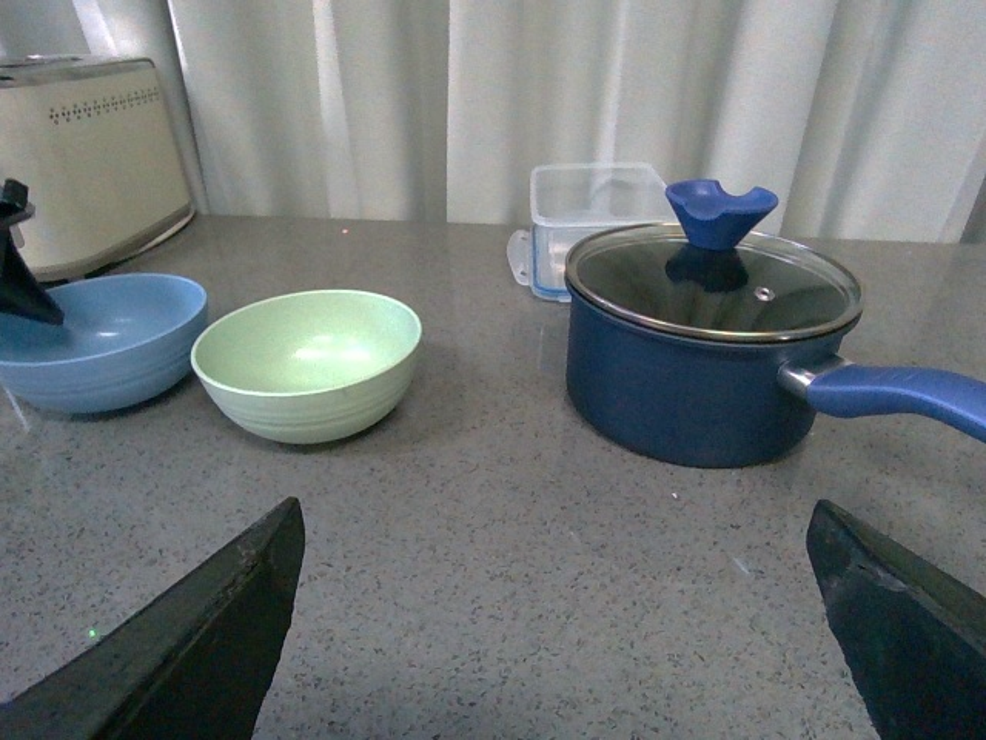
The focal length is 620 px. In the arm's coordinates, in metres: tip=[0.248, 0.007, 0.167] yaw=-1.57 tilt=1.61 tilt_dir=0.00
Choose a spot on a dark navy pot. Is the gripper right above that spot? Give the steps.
Dark navy pot: pixel (707, 356)
Where the gripper would land: below the image
Offset right in the image ≈ 0.095 m
Offset up in the image ≈ 0.195 m
Image right, in the arm's axes = (cos(yaw), sin(yaw)) = (cos(-1.57), sin(-1.57)) = (0.001, -1.000)
Image up, in the arm's axes = (-sin(yaw), cos(yaw)) = (1.000, 0.001)
Move = offset right × image right + offset up × image up = 0.095 × (0.001, -1.000) + 0.195 × (1.000, 0.001) = (0.195, -0.095) m
Target = tip + move = (0.248, 0.007) + (0.195, -0.095) = (0.443, -0.088) m
Length of the move = √(0.195² + (-0.095)²) = 0.217 m
Lined up (within 0.02 m)? 0.217 ≥ 0.02, so no
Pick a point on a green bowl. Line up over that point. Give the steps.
Green bowl: pixel (307, 363)
Where the gripper would land: below the image
Offset right in the image ≈ -0.140 m
Offset up in the image ≈ 0.298 m
Image right, in the arm's axes = (cos(yaw), sin(yaw)) = (cos(-1.57), sin(-1.57)) = (0.001, -1.000)
Image up, in the arm's axes = (-sin(yaw), cos(yaw)) = (1.000, 0.001)
Move = offset right × image right + offset up × image up = -0.140 × (0.001, -1.000) + 0.298 × (1.000, 0.001) = (0.298, 0.140) m
Target = tip + move = (0.248, 0.007) + (0.298, 0.140) = (0.546, 0.147) m
Length of the move = √(0.298² + 0.140²) = 0.329 m
Already lined up (within 0.02 m)? 0.329 ≥ 0.02, so no
